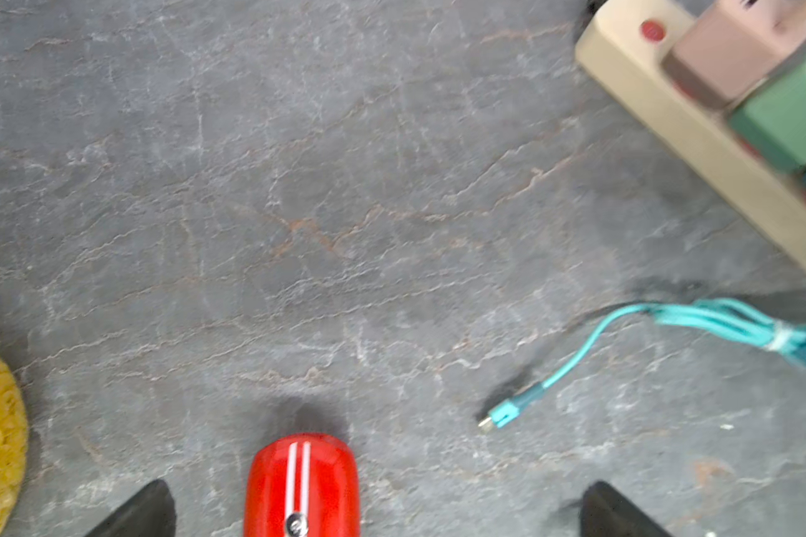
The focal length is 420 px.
Operator: Determine which is closer to the fingertips between the red shaver located at 300,526 and the teal plug located at 499,418.
Robot: Between the red shaver located at 300,526 and the teal plug located at 499,418, my fingertips are closest to the red shaver.
